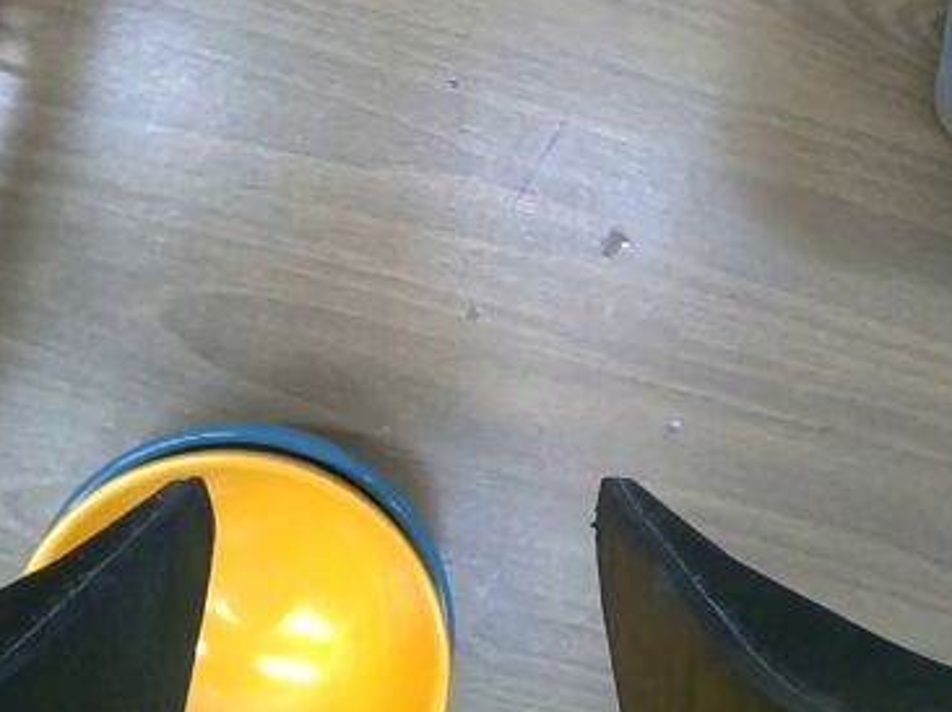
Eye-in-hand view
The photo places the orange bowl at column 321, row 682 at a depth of 29.3 cm.
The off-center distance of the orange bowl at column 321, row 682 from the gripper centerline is 2.8 cm to the left.
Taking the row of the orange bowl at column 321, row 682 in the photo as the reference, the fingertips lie above it.
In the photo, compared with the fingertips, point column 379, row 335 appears higher.
